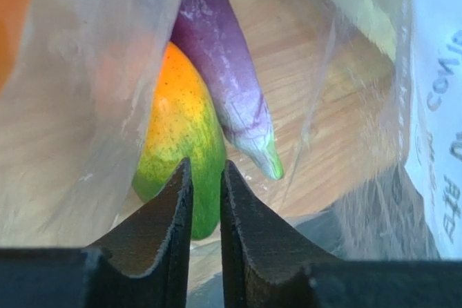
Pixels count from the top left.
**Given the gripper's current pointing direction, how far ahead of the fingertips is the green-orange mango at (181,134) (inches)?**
Approx. 1.8 inches.

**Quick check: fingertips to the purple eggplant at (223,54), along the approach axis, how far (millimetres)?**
102 millimetres from the fingertips.

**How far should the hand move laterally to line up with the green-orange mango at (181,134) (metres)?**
It's 0.013 metres to the left.

